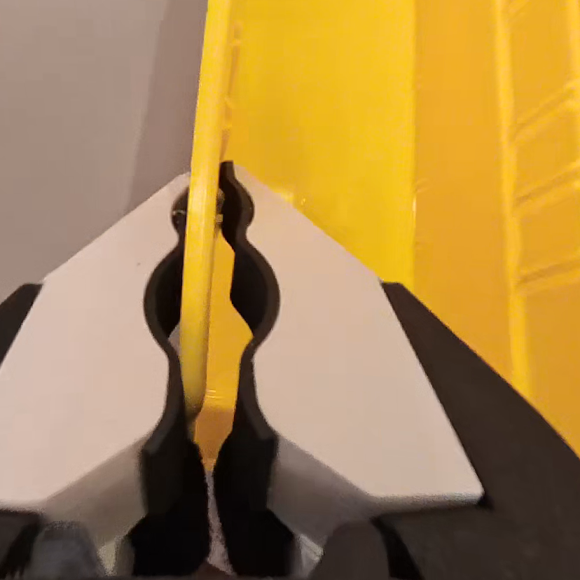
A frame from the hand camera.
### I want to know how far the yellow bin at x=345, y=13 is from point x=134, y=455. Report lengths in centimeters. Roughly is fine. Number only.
24

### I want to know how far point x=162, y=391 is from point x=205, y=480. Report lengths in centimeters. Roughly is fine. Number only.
14

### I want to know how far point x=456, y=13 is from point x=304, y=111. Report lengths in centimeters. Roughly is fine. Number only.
7

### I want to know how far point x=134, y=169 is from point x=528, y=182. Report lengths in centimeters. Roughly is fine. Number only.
15

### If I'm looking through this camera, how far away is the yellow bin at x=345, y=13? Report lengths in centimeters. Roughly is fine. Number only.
25

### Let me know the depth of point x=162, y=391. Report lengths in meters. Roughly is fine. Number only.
0.08

